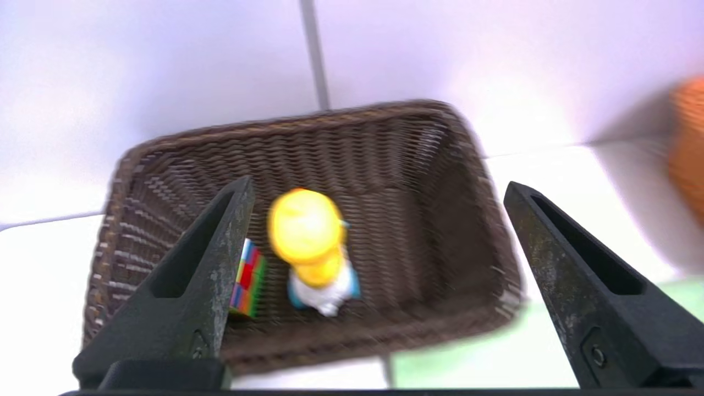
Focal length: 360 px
Work out how far the point at x=620, y=319 is from the camera's viewpoint. I need it in centimeters. Format: JSON Answer: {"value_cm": 7.0}
Estimate depth: the point at x=371, y=144. I need it in centimeters. Format: JSON Answer: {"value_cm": 33.4}
What's the depth to the point at x=553, y=43? I need it in centimeters. Format: JSON Answer: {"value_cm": 28.2}
How far does the point at x=92, y=344 lie from the point of view of this shot? I need it in centimeters. Format: JSON Answer: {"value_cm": 6.3}
The point at x=328, y=274 is how far from the point at x=553, y=43? I need it in centimeters. Format: JSON Answer: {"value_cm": 25.8}
Find the distance between the point at x=680, y=353 and the camera. I need it in centimeters. Format: JSON Answer: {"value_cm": 6.3}
